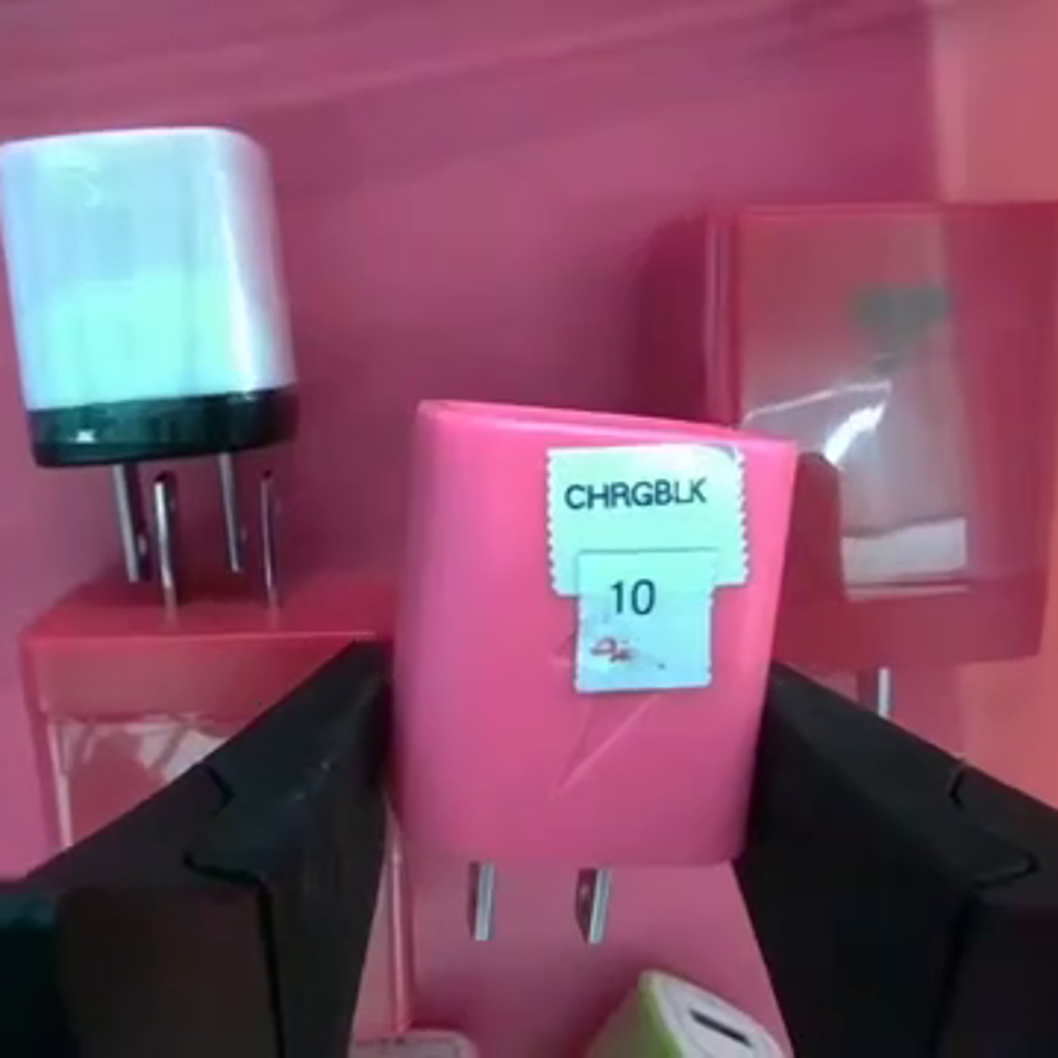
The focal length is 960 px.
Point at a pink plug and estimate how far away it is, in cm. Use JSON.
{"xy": [598, 518], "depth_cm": 7.6}
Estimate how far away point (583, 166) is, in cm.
12.5
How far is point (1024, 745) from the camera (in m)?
0.147
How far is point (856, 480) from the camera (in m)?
0.109
